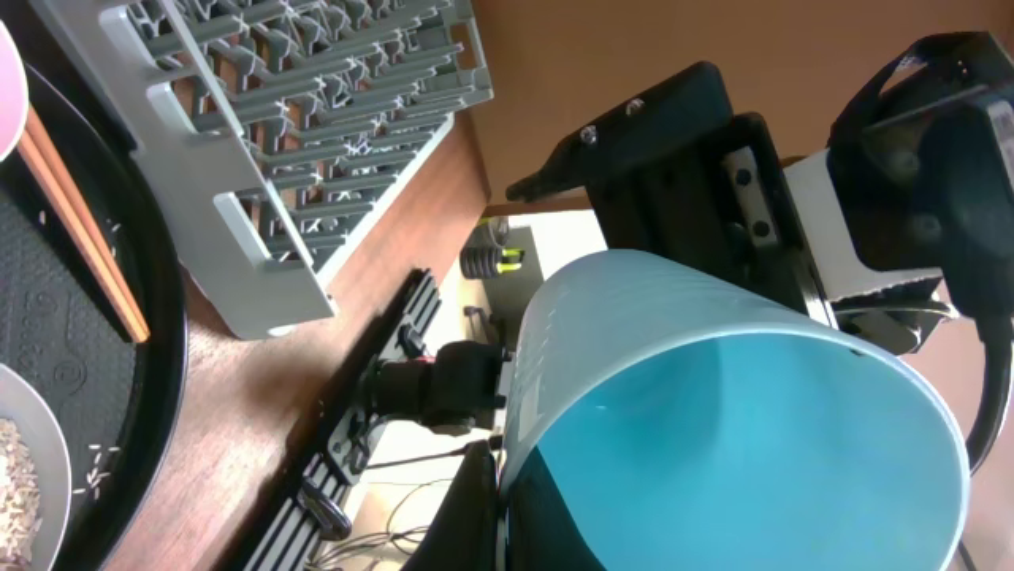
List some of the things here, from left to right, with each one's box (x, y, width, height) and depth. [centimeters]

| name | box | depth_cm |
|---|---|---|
| black tray | [0, 16, 187, 553] | 32.3 |
| white bowl | [0, 363, 71, 208] | 27.7 |
| wooden chopsticks | [17, 108, 134, 235] | 27.8 |
| gray dish rack | [30, 0, 463, 339] | 44.5 |

